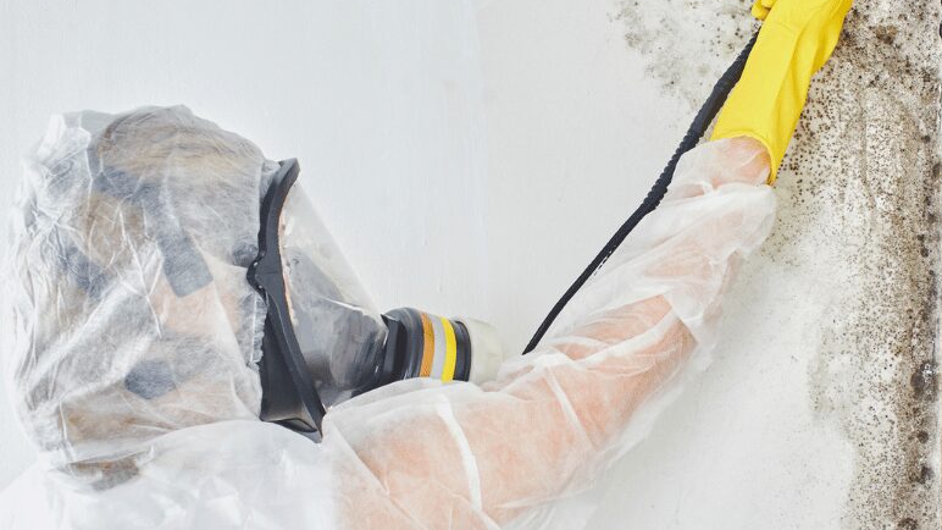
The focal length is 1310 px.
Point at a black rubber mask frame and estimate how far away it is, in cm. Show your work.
Location: (280, 326)
Endpoints: (280, 163), (292, 429)
Apparent span = √((292 - 280)² + (429 - 163)²) = 266 px
True span ≈ 20.5 cm
Distance = focal length × true span / apparent span = 1310 × 20.5 / 266 = 101.0 cm
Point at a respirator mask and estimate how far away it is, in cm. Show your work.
Location: (341, 323)
Endpoints: (258, 257), (482, 381)
Apparent span = √((482 - 258)² + (381 - 257)²) = 256 px
True span ≈ 20.8 cm
Distance = focal length × true span / apparent span = 1310 × 20.8 / 256 = 106.4 cm
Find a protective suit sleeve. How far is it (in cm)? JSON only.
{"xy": [539, 417], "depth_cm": 104.3}
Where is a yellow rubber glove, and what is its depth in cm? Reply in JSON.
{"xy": [793, 37], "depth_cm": 125.9}
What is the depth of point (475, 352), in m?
1.223
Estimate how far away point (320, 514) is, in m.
0.965
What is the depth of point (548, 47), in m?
1.488
